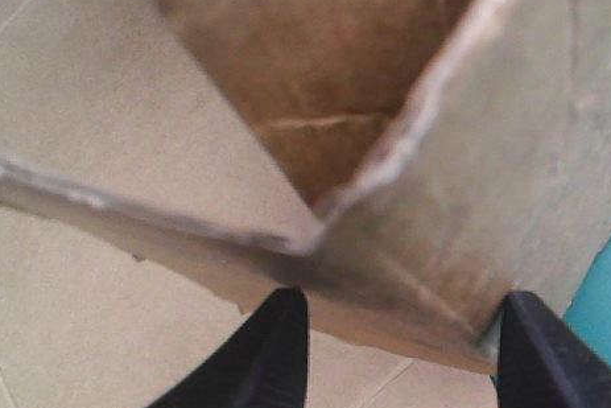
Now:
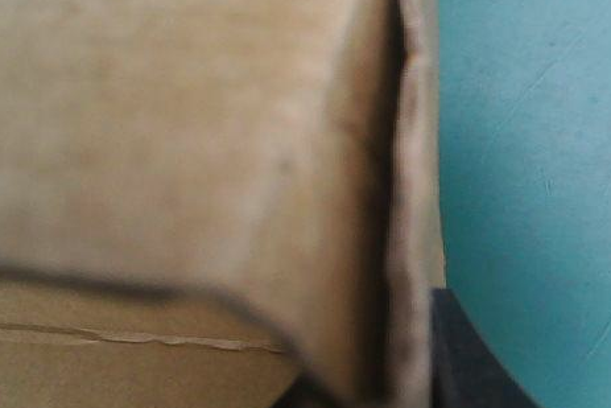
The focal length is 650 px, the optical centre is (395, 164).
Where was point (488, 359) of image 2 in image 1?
on the gripper
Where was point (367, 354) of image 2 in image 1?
on the gripper
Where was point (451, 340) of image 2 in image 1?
on the gripper
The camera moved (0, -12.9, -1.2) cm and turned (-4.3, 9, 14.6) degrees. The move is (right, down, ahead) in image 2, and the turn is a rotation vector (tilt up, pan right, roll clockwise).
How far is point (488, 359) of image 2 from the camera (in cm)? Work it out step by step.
Match in image 1: it moves with the camera, so can't triangulate
Depth by eye ≈ 9.3 cm
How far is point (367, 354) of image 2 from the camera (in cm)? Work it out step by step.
Match in image 1: it moves with the camera, so can't triangulate
Depth by eye ≈ 9.4 cm
